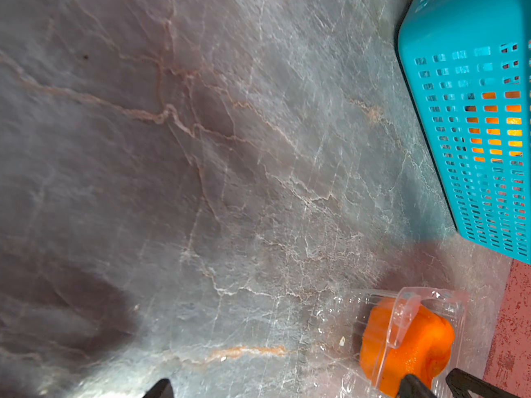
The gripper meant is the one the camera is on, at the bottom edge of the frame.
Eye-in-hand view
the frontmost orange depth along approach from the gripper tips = 79 mm
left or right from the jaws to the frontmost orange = right
